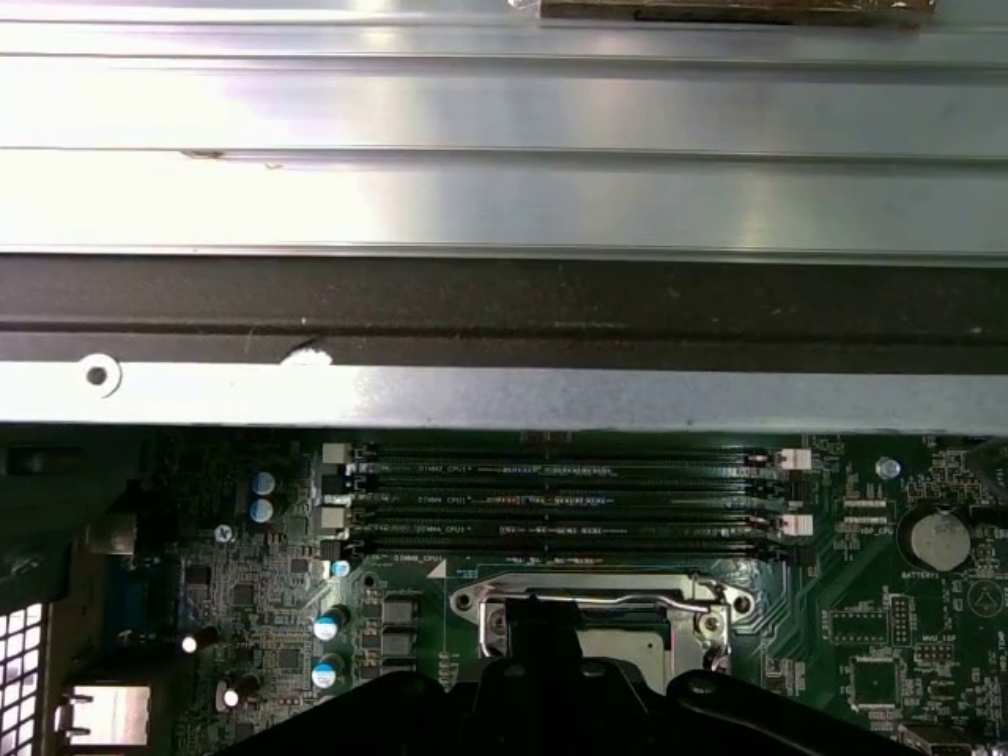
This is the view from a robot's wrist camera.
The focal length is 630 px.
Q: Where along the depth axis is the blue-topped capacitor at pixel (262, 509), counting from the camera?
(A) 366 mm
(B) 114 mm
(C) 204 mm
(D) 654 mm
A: C
